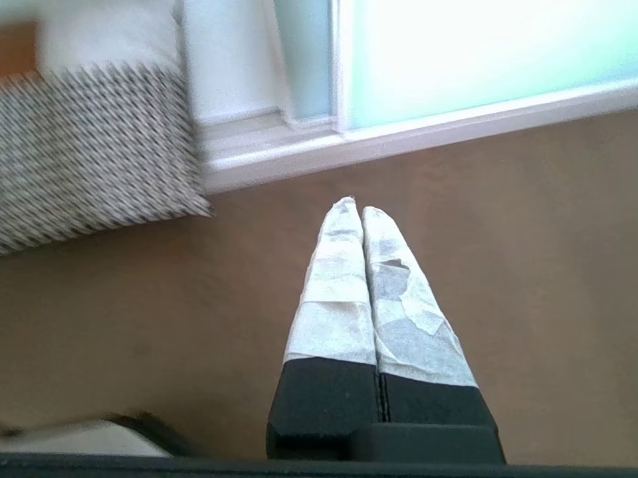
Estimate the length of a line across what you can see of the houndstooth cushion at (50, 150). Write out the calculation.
True size ≈ 24.1 cm
Edges: (36, 78), (67, 238)
Apparent size = √((67 - 36)² + (238 - 78)²) = 163 px
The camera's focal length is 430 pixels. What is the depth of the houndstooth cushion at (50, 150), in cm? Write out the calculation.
Depth = focal length · true size / apparent size = 430 · 24.1 / 163 = 63.6 cm
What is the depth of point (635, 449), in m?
0.725
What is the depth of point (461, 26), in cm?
53.3
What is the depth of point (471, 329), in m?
0.765
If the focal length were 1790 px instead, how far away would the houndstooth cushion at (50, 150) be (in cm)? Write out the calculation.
Depth = focal length · true size / apparent size = 1790 · 24.1 / 163 = 264.7 cm
